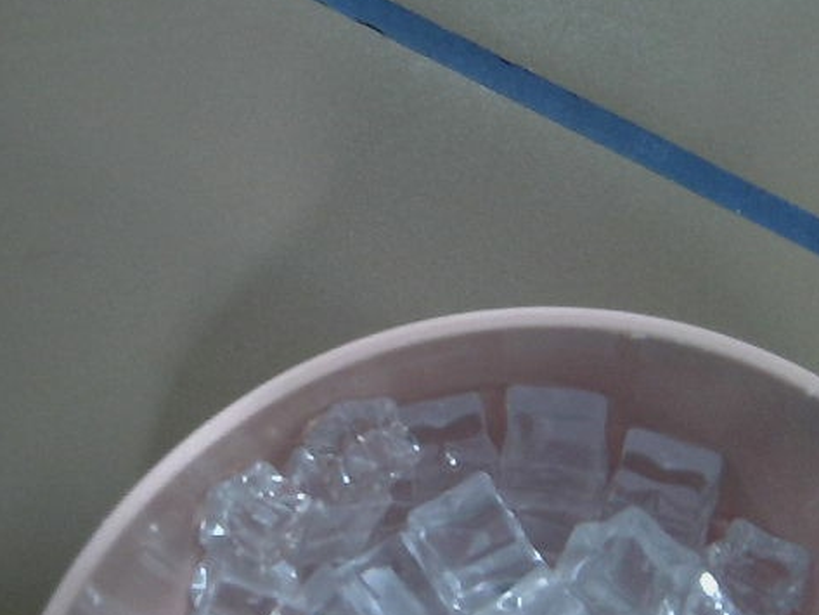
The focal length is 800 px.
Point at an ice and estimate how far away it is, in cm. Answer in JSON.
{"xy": [759, 569], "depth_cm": 18.9}
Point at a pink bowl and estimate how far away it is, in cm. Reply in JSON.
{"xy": [686, 381], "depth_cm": 15.9}
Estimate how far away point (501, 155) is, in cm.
23.8
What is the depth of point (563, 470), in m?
0.19
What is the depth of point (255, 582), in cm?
19.0
